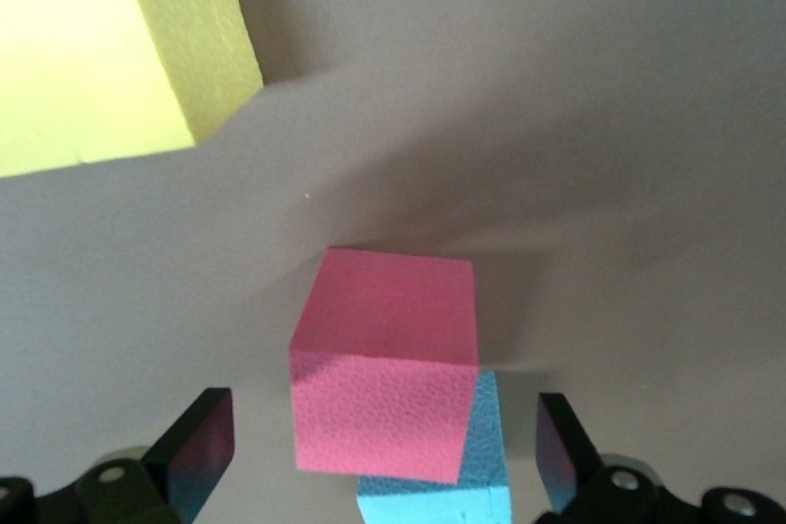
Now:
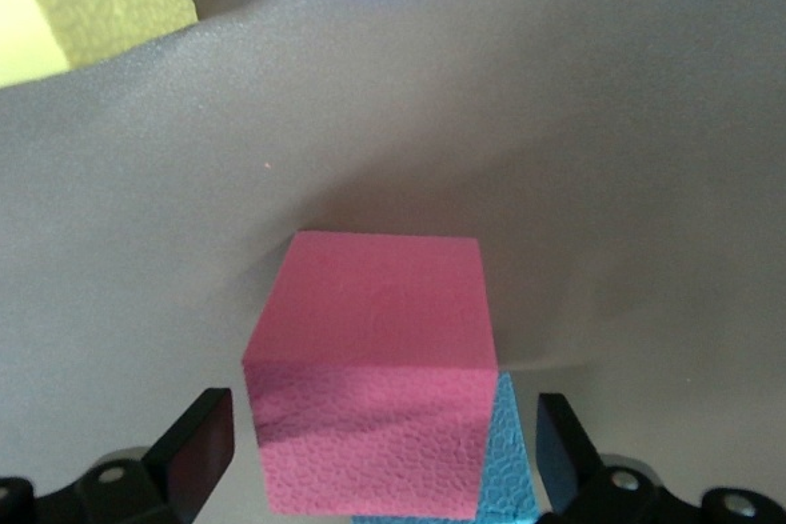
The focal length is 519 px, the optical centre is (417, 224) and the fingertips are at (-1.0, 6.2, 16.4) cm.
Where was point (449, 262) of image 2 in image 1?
[447, 279]
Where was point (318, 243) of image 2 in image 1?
[344, 259]
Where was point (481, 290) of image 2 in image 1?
[471, 303]
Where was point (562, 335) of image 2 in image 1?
[537, 342]
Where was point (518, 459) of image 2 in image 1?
[495, 441]
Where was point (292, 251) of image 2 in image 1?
[324, 264]
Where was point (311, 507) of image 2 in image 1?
[330, 465]
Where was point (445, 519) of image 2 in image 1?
[433, 482]
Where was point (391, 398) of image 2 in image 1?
[396, 383]
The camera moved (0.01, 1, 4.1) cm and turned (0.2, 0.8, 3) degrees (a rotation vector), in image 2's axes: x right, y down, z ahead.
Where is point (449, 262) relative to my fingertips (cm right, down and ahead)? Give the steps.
In image 1: (447, 279)
Lens distortion: small, but there's too little parallax to triangulate reliably
Depth ≈ 15.8 cm
Right of the camera = (x - centre x) · depth / focal length = (449 - 417) · 15.8 / 519 = 1.0 cm
Down from the camera = (y - centre y) · depth / focal length = (262 - 224) · 15.8 / 519 = 1.2 cm
Offset = (right, down, depth) - fingertips = (1.0, 1.2, 15.8) - (-1.0, 6.2, 16.4) = (2.0, -5.0, -0.6) cm
Between the fingers? no
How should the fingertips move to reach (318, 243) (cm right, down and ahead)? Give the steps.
In image 1: (344, 259)
Lens distortion: small
Corrected for the turn = (344, 259) rotated by (-0.2, -0.8, -3) degrees = (339, 265)
Parallax in y = 265 - 243 = 22 px
Pixels from centre = 265 - 224 = 41 px
Depth = (focal length · move down - pixels from centre · move ahead) / parallax = (519 · 1 - 41 · 4.1) / 22 = (519 - 168.1) / 22 = 350.9 / 22 = 15.9 cm
Right of the camera = (x - centre x) · depth / focal length = (318 - 417) · 15.9 / 519 = -3.0 cm
Down from the camera = (y - centre y) · depth / focal length = (243 - 224) · 15.9 / 519 = 0.6 cm
Offset = (right, down, depth) - fingertips = (-3.0, 0.6, 15.9) - (-1.0, 6.2, 16.4) = (-2.0, -5.6, -0.5) cm
Between the fingers? no
